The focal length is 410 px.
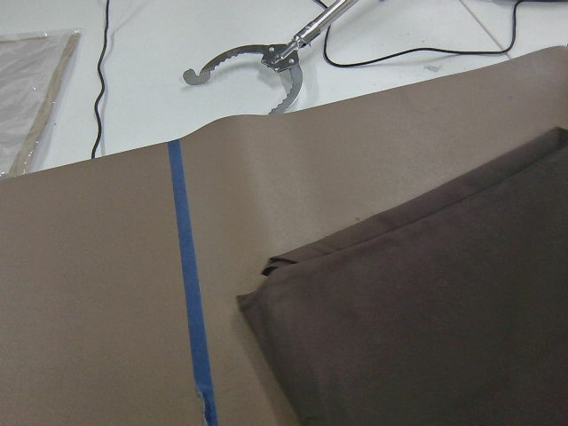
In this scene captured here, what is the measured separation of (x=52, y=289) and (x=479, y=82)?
373 millimetres

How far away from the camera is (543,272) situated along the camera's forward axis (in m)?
0.26

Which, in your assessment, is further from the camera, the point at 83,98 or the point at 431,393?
the point at 83,98

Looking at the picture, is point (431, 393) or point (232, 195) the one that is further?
point (232, 195)

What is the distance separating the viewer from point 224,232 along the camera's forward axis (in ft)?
0.97

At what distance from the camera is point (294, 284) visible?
0.888 feet

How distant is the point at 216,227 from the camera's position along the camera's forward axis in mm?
299

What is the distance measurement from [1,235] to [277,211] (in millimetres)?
210

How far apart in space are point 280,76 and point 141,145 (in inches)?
7.69

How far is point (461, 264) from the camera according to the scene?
0.27 meters

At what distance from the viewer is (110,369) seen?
0.825 ft

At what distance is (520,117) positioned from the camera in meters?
0.33

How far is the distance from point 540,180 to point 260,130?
0.21 m

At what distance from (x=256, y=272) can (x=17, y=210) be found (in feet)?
0.66

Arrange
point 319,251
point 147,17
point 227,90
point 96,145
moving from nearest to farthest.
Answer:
point 319,251
point 96,145
point 227,90
point 147,17

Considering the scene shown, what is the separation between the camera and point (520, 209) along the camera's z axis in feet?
0.94

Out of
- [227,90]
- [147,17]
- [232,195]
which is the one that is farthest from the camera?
[147,17]

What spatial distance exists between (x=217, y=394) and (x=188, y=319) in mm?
51

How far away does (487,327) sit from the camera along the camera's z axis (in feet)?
0.81

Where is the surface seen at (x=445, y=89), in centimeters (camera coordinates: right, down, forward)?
(13.8, -10.8, 35.4)

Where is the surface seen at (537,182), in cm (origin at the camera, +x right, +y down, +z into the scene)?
(18.3, -2.4, 29.7)

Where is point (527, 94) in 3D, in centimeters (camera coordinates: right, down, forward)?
(20.3, -10.1, 34.3)

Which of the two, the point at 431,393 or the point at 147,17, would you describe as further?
the point at 147,17
